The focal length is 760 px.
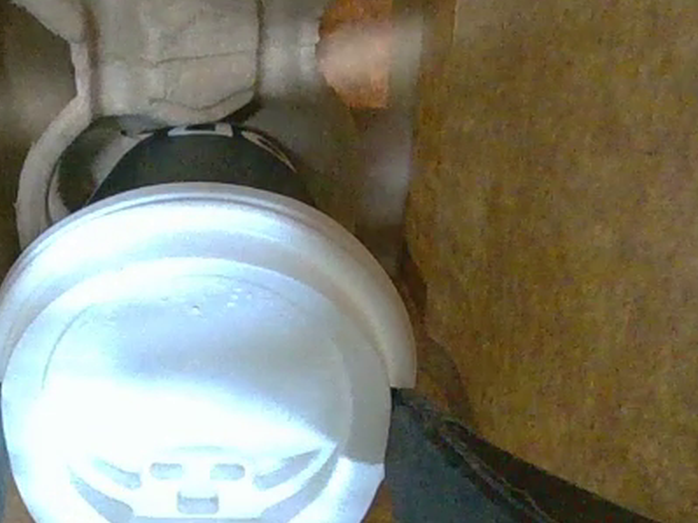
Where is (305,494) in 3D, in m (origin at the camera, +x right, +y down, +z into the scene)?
(-0.009, 0.046, 0.149)

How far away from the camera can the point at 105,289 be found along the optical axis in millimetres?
128

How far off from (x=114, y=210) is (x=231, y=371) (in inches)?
1.45

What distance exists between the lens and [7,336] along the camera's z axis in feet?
0.430

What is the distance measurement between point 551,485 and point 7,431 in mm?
97

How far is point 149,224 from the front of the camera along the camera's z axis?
0.419 feet

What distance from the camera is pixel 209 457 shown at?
0.145 meters

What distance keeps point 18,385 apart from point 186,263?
0.041m

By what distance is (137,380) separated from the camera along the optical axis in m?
0.137

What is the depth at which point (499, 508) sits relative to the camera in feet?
0.304

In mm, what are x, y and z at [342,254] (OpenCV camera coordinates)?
(-2, -1, 137)

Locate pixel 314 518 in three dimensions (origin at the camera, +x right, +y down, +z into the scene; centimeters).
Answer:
(-0.7, 5.1, 14.9)

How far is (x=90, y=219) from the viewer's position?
12.8 centimetres

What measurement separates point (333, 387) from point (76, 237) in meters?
0.055

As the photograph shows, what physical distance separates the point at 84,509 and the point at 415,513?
0.212 ft

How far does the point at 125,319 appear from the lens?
0.432 feet

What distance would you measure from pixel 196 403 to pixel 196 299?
0.87 inches

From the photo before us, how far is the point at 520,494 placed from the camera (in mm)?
95
